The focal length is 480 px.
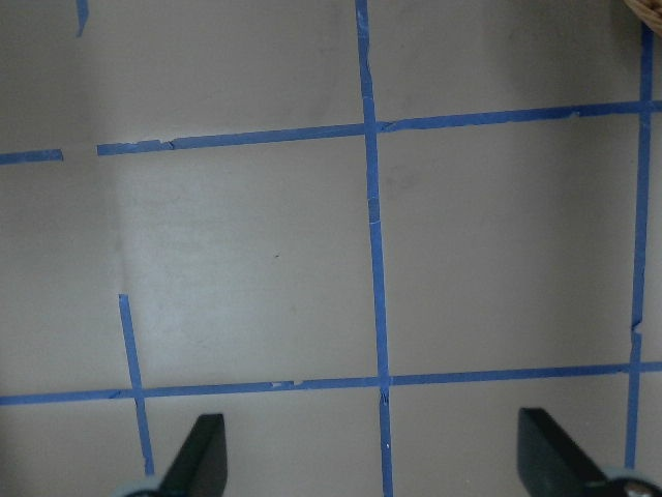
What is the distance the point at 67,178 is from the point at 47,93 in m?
0.08

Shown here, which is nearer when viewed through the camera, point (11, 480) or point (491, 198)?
point (491, 198)

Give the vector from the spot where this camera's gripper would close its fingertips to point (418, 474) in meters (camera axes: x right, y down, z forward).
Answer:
(0.074, 0.170, 0.325)

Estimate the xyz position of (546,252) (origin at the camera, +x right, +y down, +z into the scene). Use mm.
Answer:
(194, 3, 438)

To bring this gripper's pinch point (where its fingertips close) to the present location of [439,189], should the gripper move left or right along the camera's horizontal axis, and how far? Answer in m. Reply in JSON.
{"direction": "right", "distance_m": 0.083}

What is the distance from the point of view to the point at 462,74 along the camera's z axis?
41.3cm

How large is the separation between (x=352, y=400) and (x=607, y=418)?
0.816 feet

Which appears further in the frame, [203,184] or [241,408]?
[241,408]

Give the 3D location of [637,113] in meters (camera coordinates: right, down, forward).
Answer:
(0.262, -0.116, 0.412)

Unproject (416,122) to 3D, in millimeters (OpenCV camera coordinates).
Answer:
(73, -110, 422)

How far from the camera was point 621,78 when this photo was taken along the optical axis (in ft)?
1.34

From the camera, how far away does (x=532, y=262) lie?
1.444ft

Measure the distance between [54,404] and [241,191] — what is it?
0.30 metres

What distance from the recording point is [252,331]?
18.28 inches

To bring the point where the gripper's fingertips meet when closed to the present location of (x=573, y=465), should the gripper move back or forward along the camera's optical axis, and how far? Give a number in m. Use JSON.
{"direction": "back", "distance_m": 0.048}

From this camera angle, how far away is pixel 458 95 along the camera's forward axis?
0.42m

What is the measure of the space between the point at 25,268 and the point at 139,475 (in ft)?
0.79

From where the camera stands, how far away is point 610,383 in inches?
18.05

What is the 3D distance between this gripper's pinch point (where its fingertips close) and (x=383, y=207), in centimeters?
29.4

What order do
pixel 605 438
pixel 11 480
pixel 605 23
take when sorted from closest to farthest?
pixel 605 23, pixel 605 438, pixel 11 480

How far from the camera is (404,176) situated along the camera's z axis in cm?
43.1

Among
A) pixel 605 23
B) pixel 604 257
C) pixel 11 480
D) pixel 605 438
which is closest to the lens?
pixel 605 23

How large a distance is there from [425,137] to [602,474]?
346mm

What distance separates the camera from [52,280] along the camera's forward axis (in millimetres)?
464

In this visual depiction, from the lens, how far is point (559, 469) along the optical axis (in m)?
0.12
